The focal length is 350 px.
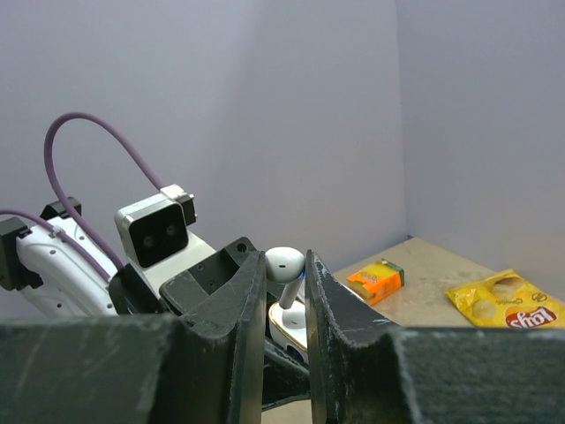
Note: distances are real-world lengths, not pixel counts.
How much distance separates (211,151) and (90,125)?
232mm

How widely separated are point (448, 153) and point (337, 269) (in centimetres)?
41.1

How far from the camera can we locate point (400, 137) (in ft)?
3.148

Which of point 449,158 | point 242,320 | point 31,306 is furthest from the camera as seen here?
point 449,158

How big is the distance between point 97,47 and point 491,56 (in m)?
0.745

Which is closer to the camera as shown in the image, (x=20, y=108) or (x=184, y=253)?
(x=184, y=253)

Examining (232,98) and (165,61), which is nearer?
(165,61)

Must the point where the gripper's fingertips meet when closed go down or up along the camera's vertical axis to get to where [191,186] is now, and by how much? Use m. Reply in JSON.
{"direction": "up", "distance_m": 0.084}

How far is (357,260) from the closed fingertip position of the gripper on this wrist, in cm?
89.0

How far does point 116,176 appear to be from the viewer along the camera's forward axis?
2.244 ft

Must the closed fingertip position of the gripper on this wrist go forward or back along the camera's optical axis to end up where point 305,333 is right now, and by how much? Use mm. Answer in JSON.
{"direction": "forward", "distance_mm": 33}

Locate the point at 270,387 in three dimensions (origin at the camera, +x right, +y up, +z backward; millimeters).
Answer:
(-11, -98, -198)

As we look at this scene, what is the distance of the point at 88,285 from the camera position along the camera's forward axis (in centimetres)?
36.7

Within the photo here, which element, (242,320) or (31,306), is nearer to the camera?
(242,320)

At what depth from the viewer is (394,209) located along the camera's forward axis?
1.021 meters

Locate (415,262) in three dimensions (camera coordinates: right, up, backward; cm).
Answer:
(33.0, -11.9, -90.9)

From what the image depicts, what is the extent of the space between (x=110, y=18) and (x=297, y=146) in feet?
1.456

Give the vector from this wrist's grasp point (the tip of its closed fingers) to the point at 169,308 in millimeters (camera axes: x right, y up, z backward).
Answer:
(-77, -41, -75)

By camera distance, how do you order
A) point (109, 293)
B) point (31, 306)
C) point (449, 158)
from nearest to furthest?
point (109, 293)
point (31, 306)
point (449, 158)

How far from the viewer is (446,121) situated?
818 millimetres

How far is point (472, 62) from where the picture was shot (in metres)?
0.714

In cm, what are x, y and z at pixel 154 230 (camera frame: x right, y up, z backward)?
(-9.4, -0.9, -24.0)

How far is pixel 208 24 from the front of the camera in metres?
0.681

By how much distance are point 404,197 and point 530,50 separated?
1.590 ft

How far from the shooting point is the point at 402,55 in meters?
0.877

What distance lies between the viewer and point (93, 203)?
678 millimetres

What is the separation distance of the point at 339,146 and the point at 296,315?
742 mm
